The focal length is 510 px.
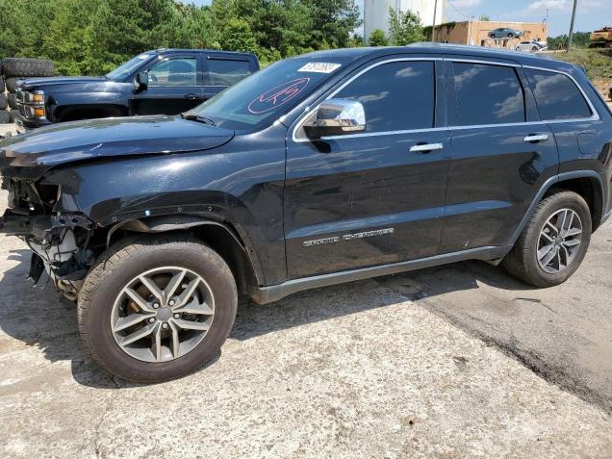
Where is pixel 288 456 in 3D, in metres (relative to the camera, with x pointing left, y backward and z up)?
(0.08, -2.34, -1.04)

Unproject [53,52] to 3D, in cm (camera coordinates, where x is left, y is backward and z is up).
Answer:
(1739, -3526, 1219)

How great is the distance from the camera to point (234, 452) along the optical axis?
2.35 metres

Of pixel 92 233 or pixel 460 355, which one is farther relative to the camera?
pixel 460 355

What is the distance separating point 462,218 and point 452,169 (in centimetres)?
38

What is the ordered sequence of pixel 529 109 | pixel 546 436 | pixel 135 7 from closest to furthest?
pixel 546 436, pixel 529 109, pixel 135 7

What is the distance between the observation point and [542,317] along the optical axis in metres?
3.76

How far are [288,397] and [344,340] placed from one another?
2.38 feet

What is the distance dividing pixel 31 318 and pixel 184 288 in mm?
1391

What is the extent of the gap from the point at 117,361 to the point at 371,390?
1.38 m

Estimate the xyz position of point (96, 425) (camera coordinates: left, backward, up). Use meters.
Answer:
(1.03, -2.51, -0.96)

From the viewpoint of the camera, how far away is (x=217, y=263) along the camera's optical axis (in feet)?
9.43

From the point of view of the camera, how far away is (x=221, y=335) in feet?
9.75

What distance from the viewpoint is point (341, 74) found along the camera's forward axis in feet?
10.5

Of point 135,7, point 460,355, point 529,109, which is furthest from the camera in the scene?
point 135,7

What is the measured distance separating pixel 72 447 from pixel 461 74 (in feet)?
10.7

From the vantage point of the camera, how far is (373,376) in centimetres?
296

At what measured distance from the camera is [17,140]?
295 cm

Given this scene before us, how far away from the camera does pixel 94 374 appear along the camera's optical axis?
2929 millimetres

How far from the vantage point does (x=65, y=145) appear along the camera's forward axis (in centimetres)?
263

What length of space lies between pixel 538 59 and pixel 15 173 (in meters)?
3.77

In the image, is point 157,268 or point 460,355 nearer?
point 157,268

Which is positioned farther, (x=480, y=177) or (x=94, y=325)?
(x=480, y=177)
